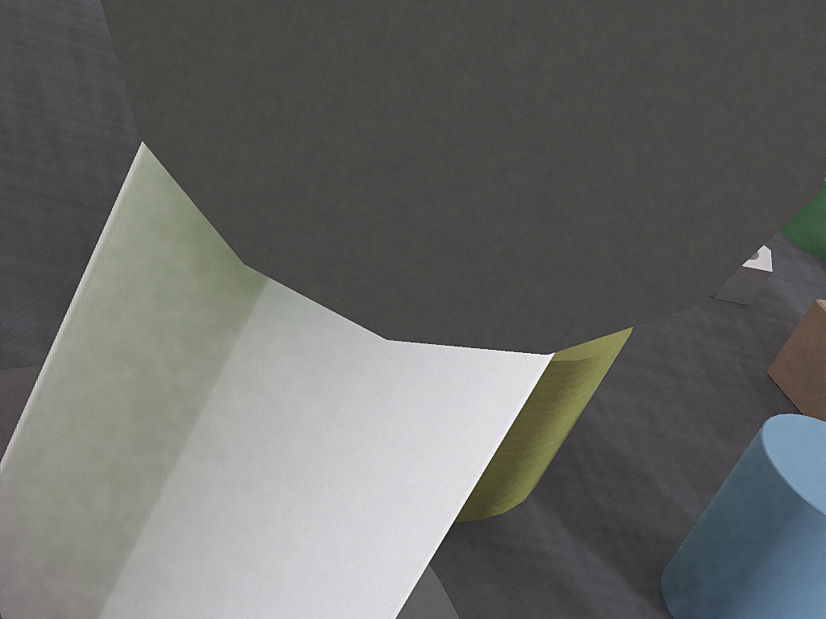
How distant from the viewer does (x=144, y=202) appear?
0.280m

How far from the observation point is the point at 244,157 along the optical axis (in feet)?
0.789

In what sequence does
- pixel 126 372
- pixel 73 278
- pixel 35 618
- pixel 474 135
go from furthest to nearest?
pixel 73 278 → pixel 35 618 → pixel 126 372 → pixel 474 135

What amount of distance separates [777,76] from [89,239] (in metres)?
0.278

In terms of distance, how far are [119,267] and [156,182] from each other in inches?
0.59

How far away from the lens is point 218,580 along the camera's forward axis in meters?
0.288

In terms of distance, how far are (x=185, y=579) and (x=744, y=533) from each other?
18.3cm

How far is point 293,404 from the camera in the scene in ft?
0.893

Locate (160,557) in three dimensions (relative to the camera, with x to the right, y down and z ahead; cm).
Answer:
(-3.7, 3.6, 28.8)

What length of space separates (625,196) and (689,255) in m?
0.011

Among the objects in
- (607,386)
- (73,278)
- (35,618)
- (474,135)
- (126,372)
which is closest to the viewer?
(474,135)

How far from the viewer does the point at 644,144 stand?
23.0 cm

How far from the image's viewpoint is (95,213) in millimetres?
485

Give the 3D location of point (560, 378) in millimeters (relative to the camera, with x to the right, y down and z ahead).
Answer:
(32, 15, 429)

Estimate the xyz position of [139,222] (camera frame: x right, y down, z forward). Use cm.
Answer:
(-3.9, -1.2, 28.1)

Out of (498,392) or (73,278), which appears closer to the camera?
(498,392)

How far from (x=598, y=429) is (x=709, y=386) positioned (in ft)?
0.196

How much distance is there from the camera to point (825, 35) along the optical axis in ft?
0.722

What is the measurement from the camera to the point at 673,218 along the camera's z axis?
0.233m

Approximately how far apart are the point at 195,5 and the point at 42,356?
208mm

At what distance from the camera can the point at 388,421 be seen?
0.902 ft

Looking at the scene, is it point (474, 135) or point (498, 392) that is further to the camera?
point (498, 392)

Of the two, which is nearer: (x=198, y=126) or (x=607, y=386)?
(x=198, y=126)
